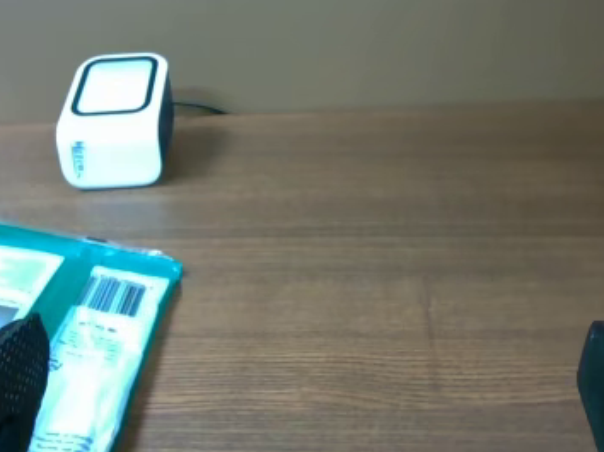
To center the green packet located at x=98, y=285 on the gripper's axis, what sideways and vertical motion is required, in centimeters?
13.5 centimeters to the left / 15.1 centimeters down

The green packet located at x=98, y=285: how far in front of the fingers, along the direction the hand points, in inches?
about 8.0 inches

